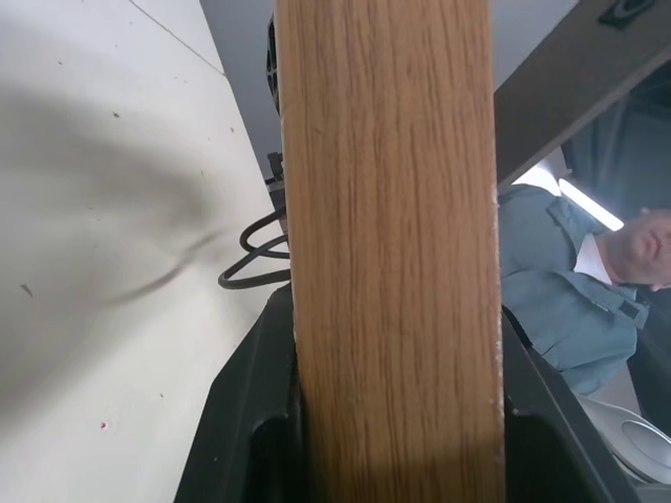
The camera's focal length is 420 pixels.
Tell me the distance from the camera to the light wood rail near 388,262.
2.3 in
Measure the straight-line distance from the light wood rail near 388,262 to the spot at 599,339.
40.0 in
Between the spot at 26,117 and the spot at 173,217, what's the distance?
4.7 in
